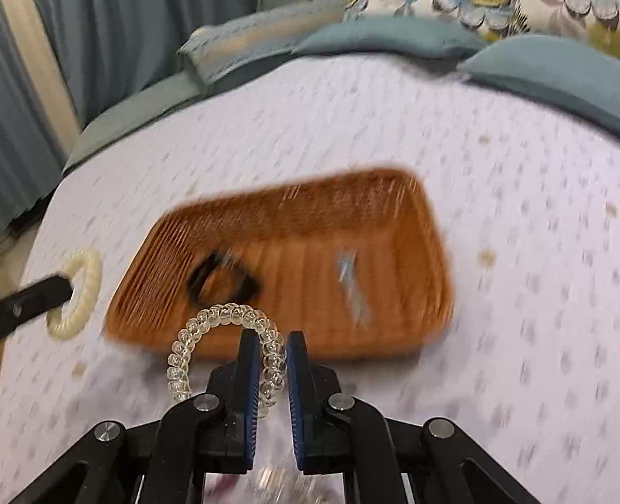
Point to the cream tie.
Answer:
(82, 295)

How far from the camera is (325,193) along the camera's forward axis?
12.84 inches

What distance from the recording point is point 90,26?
1337mm

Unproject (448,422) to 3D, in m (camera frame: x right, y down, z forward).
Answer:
(0.036, 0.043, 0.069)

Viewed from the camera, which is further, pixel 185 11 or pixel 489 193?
pixel 185 11

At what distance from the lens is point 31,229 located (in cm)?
178.7

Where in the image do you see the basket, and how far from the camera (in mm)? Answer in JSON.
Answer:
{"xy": [379, 200], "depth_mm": 319}

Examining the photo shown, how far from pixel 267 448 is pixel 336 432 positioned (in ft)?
0.539

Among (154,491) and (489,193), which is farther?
(489,193)

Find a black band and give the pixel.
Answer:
[222, 280]

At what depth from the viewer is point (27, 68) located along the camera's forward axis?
118.4 cm

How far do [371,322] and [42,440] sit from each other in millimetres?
352

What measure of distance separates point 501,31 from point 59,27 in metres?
2.257

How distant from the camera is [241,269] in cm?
27.0

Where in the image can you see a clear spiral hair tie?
[189, 338]

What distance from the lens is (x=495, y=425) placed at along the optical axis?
17.2 cm

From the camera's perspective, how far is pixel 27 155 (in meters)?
1.478

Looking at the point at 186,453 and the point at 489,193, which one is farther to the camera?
the point at 489,193

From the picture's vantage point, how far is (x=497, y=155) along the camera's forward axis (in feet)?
1.297

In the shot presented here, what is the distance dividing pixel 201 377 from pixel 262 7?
233.3cm

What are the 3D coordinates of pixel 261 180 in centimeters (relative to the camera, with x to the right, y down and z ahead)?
(-7.0, -10.5, 46.6)
